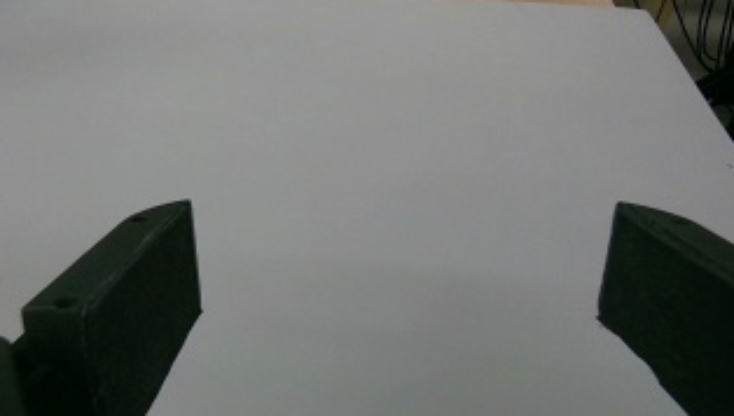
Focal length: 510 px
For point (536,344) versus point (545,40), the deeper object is point (545,40).
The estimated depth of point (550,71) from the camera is 326 millimetres.
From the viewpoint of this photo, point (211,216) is 225 millimetres away.
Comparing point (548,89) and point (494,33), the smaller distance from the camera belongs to point (548,89).
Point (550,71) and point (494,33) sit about 63 millimetres from each other.
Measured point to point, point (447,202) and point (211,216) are 106 millimetres apart.
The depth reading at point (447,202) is 232 millimetres.
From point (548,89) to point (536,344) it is 185 millimetres.
